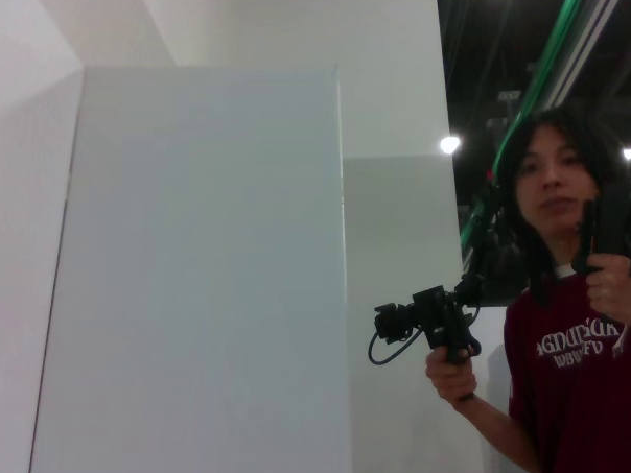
Pixel (123, 86) has a depth from the camera of 38 inches.
Pixel (125, 226) appears at a camera distance of 35 inches.
The z-distance from the camera to pixel (4, 284) is 29 inches.
Measured from the camera, pixel (297, 18) is 83 inches away.
The distance from the camera to pixel (269, 23) is 83 inches.
